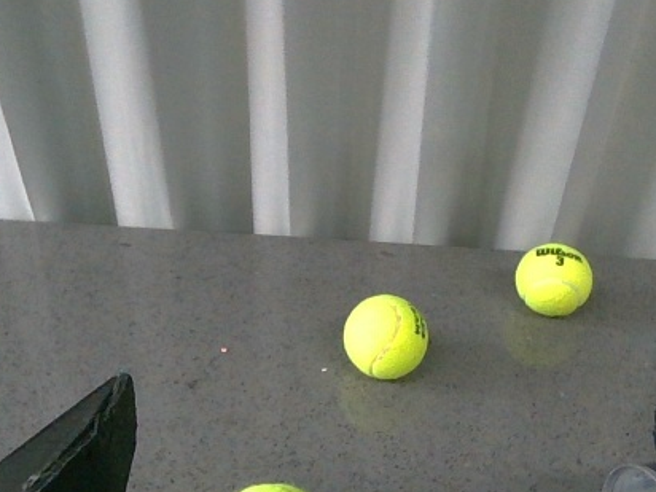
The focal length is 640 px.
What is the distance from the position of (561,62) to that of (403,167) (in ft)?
0.594

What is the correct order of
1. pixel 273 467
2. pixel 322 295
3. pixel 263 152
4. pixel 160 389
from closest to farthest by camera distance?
pixel 273 467
pixel 160 389
pixel 322 295
pixel 263 152

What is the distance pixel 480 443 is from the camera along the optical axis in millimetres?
454

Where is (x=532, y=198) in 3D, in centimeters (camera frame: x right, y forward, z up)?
(21.8, 67.8, 5.1)

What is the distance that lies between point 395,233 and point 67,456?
2.116 feet

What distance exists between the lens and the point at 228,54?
2.067 feet

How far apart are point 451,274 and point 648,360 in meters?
0.203

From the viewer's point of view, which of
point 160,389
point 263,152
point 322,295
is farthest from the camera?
point 263,152

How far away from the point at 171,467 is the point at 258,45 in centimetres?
38.9

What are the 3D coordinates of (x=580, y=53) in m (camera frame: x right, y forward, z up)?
(0.236, 0.596, 0.180)

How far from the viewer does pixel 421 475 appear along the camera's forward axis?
0.426 m

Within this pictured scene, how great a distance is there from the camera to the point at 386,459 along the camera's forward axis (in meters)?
0.437

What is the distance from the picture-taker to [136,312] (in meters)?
0.576

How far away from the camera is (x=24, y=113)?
0.658 m

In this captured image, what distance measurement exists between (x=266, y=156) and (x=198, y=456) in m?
0.339

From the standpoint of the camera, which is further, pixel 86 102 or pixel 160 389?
pixel 86 102

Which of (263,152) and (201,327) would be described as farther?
(263,152)

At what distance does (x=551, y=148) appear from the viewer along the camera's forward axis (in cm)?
64.7

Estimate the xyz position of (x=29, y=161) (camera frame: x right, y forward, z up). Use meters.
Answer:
(-0.320, 0.682, 0.090)

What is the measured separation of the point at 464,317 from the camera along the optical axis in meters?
0.596

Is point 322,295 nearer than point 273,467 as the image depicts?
No

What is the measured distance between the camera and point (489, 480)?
424 mm

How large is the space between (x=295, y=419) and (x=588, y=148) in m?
0.410
